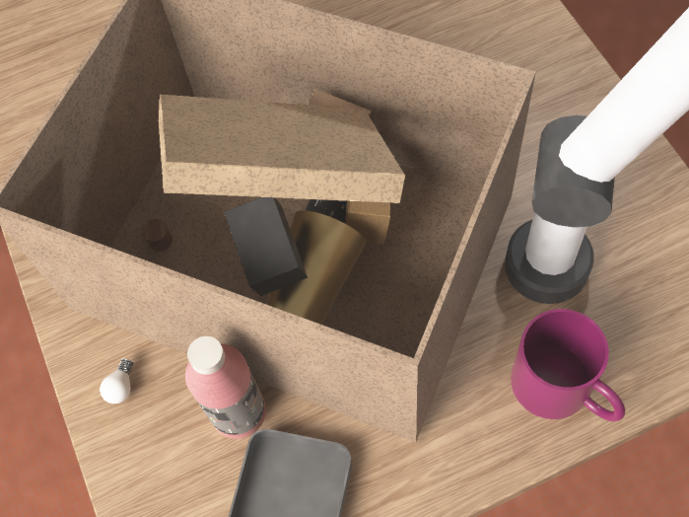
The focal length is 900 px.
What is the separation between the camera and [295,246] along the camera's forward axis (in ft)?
2.795

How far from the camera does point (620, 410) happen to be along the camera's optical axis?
0.826 metres

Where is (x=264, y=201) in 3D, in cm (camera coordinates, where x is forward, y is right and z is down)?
(83.0, -7.3, -5.2)

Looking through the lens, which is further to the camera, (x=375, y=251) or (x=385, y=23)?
(x=385, y=23)

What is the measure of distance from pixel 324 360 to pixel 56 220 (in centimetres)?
31.5

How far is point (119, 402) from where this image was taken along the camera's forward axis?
916 mm

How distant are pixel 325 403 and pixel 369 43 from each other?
0.352 meters

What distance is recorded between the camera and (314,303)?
33.66 inches

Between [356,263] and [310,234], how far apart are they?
5.11 inches

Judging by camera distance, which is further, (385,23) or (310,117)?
(385,23)

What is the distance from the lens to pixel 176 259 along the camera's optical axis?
99.8 centimetres

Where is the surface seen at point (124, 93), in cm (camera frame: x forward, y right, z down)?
(93.4, -22.6, -17.0)

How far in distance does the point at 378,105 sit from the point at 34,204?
0.359 metres

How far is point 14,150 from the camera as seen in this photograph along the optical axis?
1.082 m

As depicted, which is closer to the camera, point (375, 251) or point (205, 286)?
point (205, 286)

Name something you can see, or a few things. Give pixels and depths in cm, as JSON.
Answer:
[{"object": "mug", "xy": [563, 362], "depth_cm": 91.5}, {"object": "tray", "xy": [290, 495], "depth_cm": 87.3}, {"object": "cup", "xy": [321, 264], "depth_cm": 85.7}, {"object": "bulb", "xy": [117, 383], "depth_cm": 91.0}]

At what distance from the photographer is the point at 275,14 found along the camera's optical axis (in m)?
0.886

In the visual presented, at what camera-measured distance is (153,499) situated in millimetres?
883
